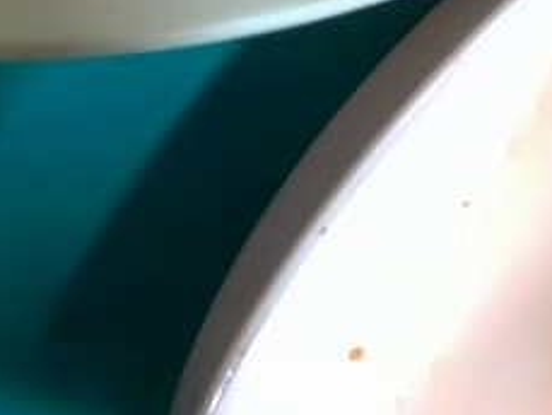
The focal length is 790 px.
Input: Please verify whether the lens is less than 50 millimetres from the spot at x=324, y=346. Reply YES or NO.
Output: NO
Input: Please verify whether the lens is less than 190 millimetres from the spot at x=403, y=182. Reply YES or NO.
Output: YES
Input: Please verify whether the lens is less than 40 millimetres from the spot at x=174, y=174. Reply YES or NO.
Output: NO
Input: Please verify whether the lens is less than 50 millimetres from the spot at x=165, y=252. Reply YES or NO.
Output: NO
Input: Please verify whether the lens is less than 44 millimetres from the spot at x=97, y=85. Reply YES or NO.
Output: NO
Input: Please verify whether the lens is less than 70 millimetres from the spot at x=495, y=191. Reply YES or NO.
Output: NO
